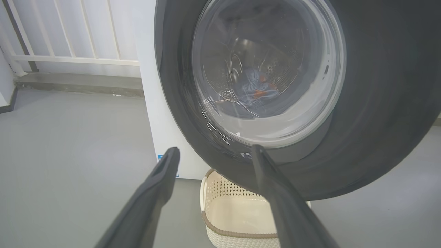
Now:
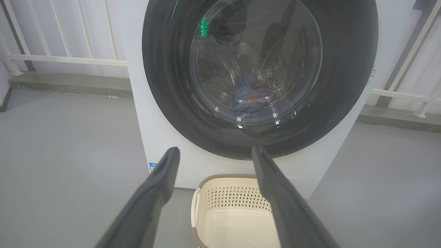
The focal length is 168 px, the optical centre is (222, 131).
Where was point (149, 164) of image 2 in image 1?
[158, 156]
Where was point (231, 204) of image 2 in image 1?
[235, 193]
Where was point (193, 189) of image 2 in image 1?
[200, 180]
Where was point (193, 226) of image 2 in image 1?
[202, 210]
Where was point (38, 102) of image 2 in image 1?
[44, 102]
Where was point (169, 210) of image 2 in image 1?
[177, 200]
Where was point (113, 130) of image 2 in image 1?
[119, 127]
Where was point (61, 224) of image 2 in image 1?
[76, 215]
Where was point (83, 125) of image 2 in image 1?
[89, 123]
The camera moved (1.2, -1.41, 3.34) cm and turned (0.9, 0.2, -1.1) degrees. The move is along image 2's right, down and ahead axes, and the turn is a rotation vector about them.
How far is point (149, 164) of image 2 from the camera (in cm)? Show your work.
In image 1: (158, 156)
Lens distortion: small
Corrected for the turn = (158, 156) rotated by (-0.9, -0.2, 1.1) degrees = (157, 157)
Disparity in x = 157 − 149 = 8 px, too small to triangulate
Depth by eye ≈ 56.6 cm
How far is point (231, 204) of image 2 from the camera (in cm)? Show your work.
In image 1: (235, 193)
Lens distortion: small
Corrected for the turn = (235, 193) rotated by (-0.9, -0.2, 1.1) degrees = (233, 196)
Disparity in y = 196 − 204 = -8 px, too small to triangulate
Depth by eye ≈ 59.5 cm
